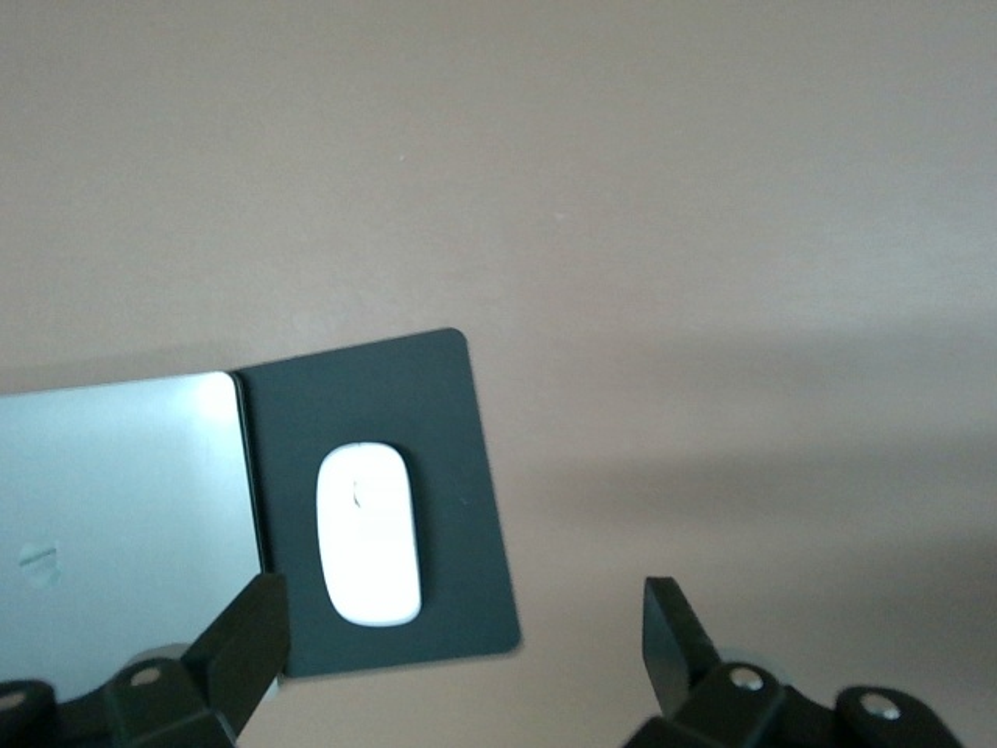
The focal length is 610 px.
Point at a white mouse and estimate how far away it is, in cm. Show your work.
Position in the image: (366, 532)
Opposite edges: (357, 442), (376, 627)
Apparent span = √((376 − 357)² + (627 − 442)²) = 186 px
Physical span ≈ 11.6 cm
Distance from the camera = focal length × physical span ÷ apparent span = 610 × 11.6 ÷ 186 = 38.0 cm
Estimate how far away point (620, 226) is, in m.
0.356
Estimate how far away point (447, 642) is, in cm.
38.0
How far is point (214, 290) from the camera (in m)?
0.381
